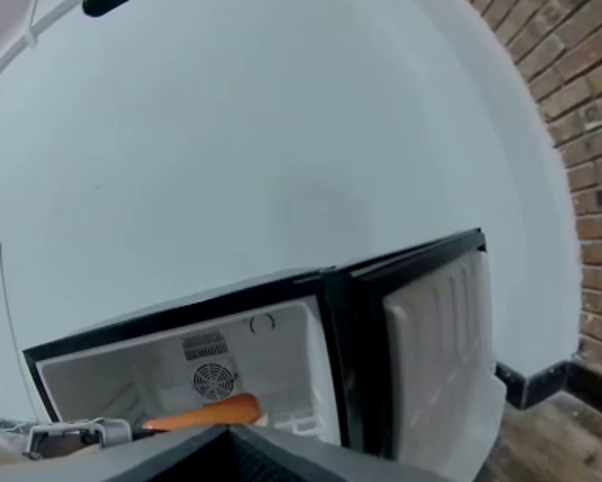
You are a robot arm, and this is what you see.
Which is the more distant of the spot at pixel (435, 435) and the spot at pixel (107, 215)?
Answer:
the spot at pixel (107, 215)
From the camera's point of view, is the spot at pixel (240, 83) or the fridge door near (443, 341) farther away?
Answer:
the spot at pixel (240, 83)
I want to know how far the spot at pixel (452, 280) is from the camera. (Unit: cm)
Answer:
29.3cm
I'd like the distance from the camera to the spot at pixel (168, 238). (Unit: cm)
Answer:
55.4cm
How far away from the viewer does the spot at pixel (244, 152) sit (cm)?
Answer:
59.5cm
